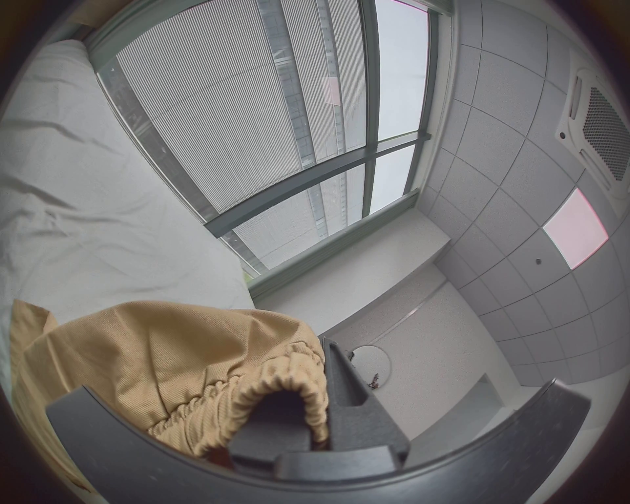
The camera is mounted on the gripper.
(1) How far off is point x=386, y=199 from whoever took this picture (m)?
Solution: around 2.242 m
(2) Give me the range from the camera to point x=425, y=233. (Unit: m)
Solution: around 2.210 m
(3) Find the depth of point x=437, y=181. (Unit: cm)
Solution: around 183.3 cm
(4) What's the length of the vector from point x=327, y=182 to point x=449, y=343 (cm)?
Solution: around 288.1 cm
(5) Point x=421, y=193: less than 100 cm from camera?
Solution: nope
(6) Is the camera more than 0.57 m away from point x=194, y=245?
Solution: yep
